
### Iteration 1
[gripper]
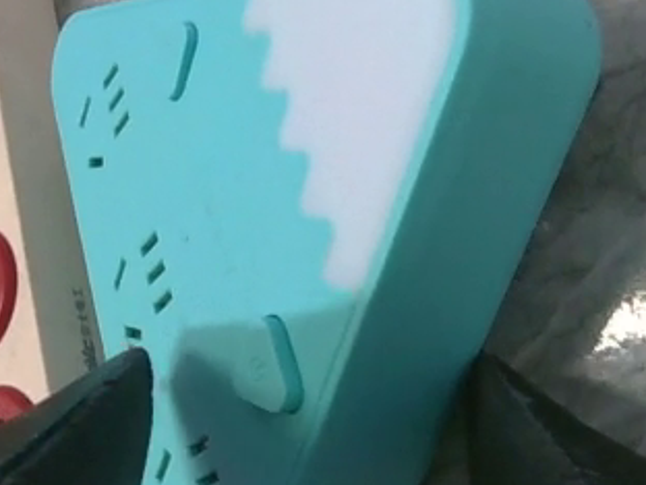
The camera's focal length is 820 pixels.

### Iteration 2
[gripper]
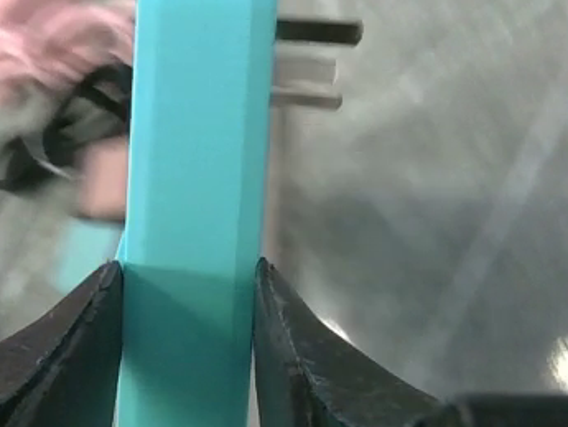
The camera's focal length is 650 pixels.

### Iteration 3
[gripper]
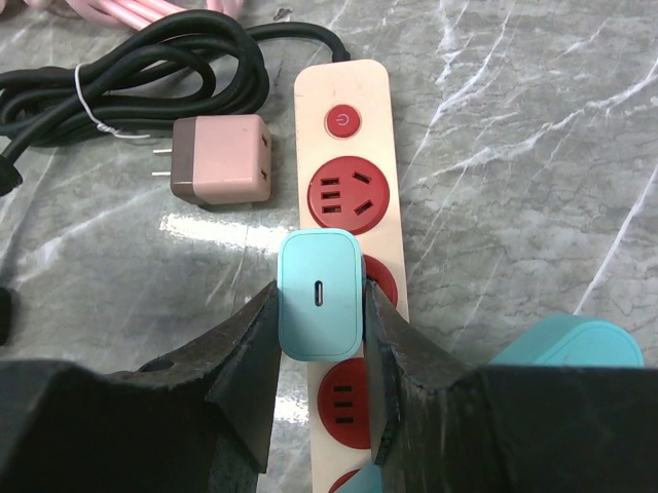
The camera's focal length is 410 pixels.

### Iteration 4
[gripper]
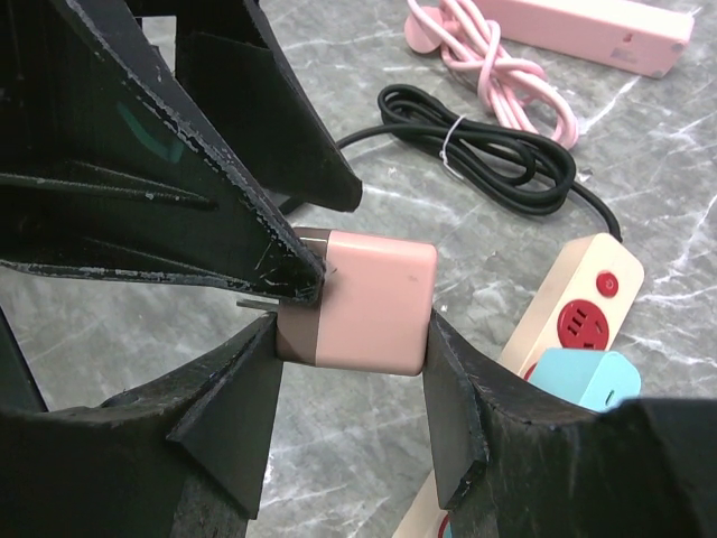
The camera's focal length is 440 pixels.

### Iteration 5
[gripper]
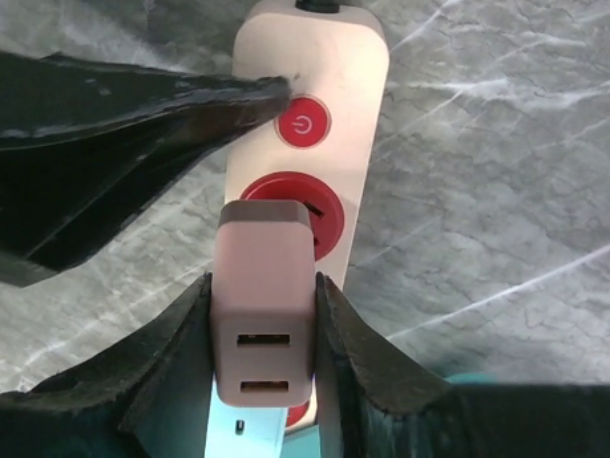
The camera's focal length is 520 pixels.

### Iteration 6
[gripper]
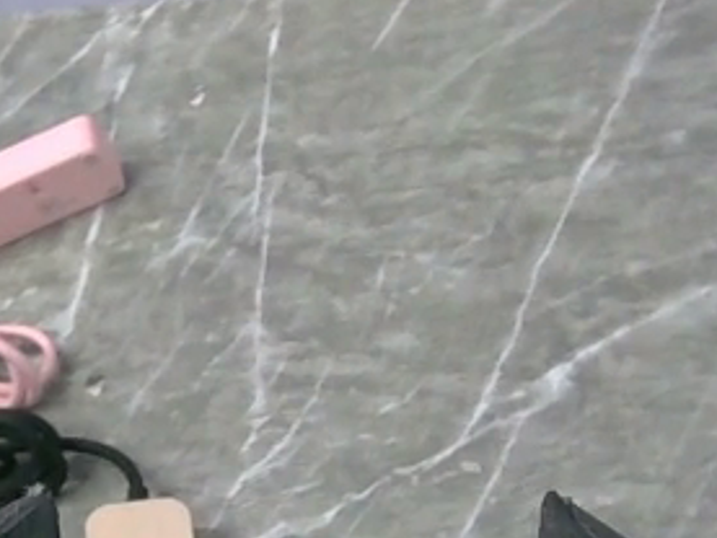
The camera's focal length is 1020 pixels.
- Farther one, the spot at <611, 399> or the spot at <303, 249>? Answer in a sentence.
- Between the spot at <611, 399> and the spot at <303, 249>, the greater distance from the camera belongs to the spot at <303, 249>.
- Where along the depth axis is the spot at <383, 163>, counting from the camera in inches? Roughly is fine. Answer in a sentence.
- The spot at <383, 163> has a depth from the camera of 22 inches.
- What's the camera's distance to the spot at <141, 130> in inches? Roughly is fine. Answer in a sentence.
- The spot at <141, 130> lies at roughly 25 inches from the camera.
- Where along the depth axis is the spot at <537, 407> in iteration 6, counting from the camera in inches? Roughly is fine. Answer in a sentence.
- Along the camera's viewing axis, the spot at <537, 407> in iteration 6 is 18 inches out.
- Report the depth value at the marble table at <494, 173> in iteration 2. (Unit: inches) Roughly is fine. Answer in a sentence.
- The marble table at <494, 173> in iteration 2 appears at a camera distance of 10 inches.
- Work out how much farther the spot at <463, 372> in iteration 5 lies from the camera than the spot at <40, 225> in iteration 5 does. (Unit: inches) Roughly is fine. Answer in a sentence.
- The spot at <463, 372> in iteration 5 is farther from the camera than the spot at <40, 225> in iteration 5 by 5 inches.
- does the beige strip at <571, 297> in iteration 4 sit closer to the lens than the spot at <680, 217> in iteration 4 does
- yes
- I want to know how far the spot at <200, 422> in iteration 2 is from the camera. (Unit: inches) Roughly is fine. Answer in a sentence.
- The distance from the camera to the spot at <200, 422> in iteration 2 is 5 inches.
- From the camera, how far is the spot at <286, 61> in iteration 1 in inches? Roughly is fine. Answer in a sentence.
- Measured from the camera, the spot at <286, 61> in iteration 1 is 5 inches away.
